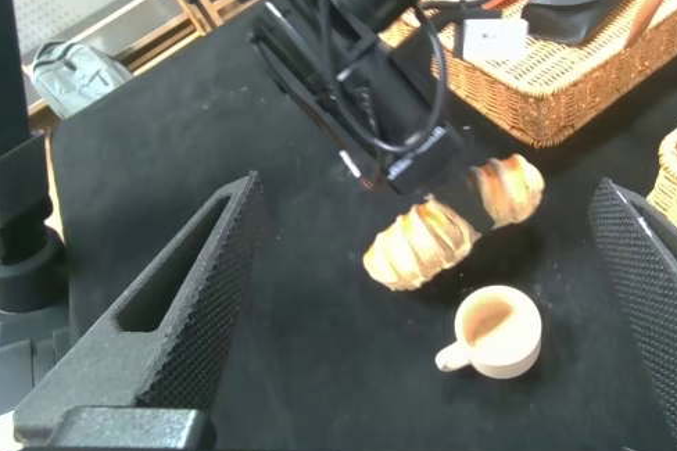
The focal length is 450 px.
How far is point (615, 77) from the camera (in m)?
0.399
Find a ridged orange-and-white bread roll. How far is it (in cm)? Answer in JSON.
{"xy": [429, 239], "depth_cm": 31.1}
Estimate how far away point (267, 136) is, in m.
0.535
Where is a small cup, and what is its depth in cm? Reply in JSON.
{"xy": [500, 315], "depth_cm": 32.6}
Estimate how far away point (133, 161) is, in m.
0.578
